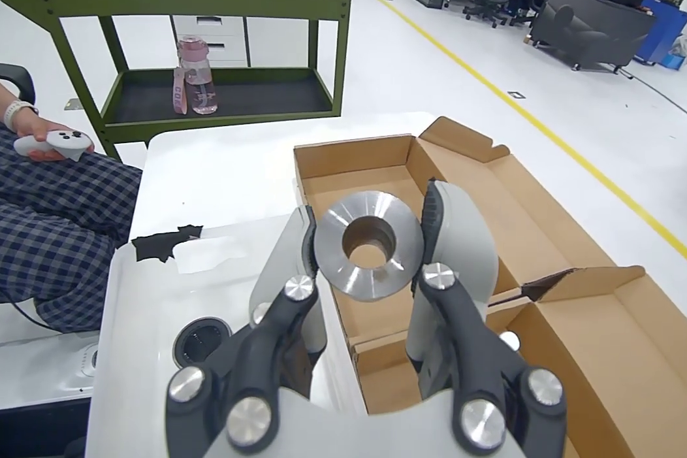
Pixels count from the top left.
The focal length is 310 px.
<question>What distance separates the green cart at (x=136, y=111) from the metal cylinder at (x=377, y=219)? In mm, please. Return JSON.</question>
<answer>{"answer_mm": 1124}</answer>
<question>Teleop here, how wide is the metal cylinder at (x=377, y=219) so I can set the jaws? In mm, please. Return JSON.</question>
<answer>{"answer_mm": 38}</answer>
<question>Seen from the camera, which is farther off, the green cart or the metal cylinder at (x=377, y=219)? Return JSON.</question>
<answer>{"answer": "green cart"}</answer>
